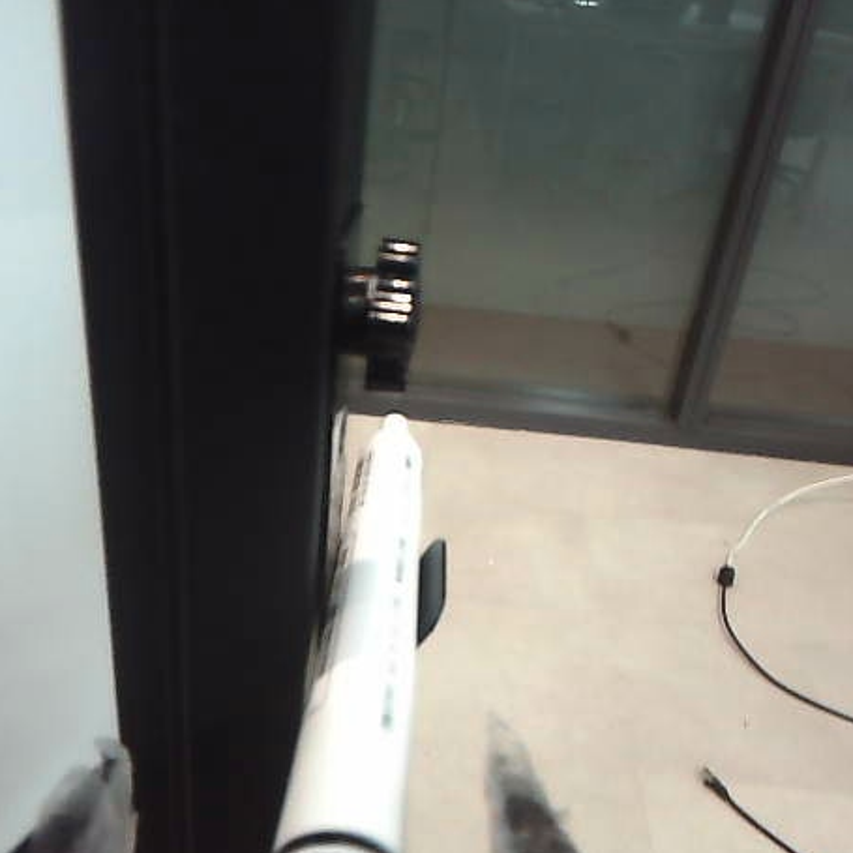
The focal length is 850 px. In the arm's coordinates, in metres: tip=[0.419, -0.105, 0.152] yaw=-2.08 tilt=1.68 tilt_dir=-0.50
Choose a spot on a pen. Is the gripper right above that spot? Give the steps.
Pen: pixel (364, 651)
Where the gripper would land: (307, 803)
Offset right in the picture: about 0.005 m
Offset up in the picture: about 0.028 m
Picture right, in the arm's axes = (cos(yaw), sin(yaw)) = (cos(-2.08), sin(-2.08)) = (-0.487, -0.873)
Picture up, in the arm's axes = (-sin(yaw), cos(yaw)) = (0.873, -0.487)
Move = offset right * picture right + offset up * picture up = 0.005 * (-0.487, -0.873) + 0.028 * (0.873, -0.487) = (0.022, -0.018) m
New position = tip + move = (0.419, -0.105) + (0.022, -0.018) = (0.441, -0.123) m
Distance to move = sqrt(0.022^2 + (-0.018)^2) = 0.028 m
Lined up (within 0.02 m)? 0.028 >= 0.02, so no
